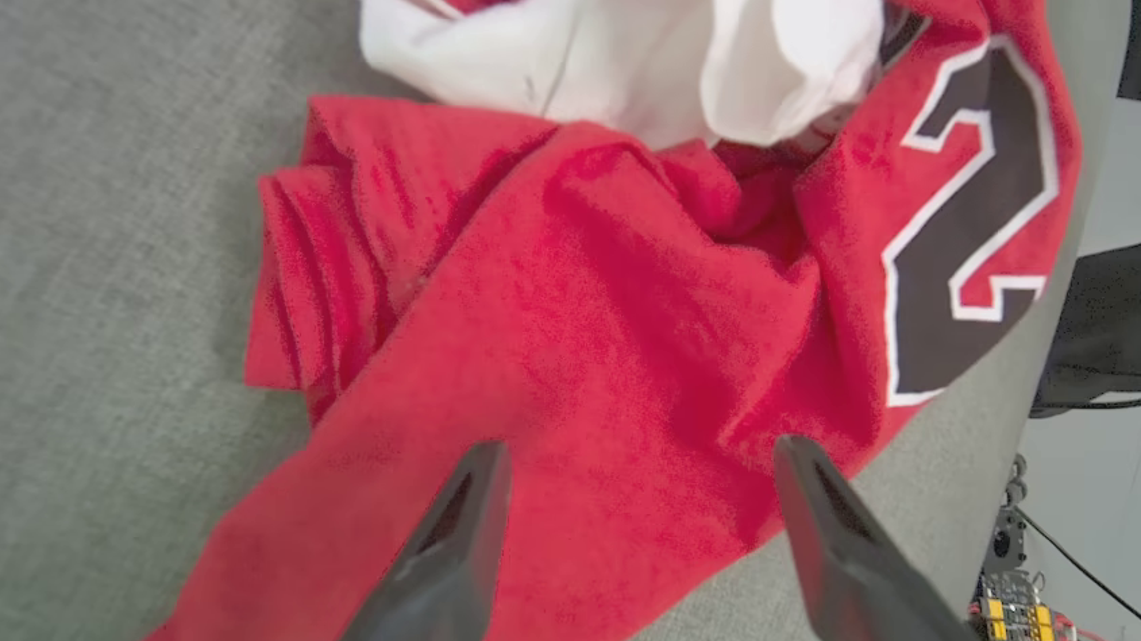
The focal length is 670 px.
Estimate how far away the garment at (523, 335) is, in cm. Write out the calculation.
Physical size ≈ 13.5 cm
Endpoints: (332, 99), (715, 572)
Size in the image = sqrt((715 - 332)^2 + (572 - 99)^2) = 609 px
Depth = focal length * physical size / size in the image = 670 * 13.5 / 609 = 14.9 cm
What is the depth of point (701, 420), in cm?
15.9
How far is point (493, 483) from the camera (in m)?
0.091
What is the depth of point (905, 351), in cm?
16.1
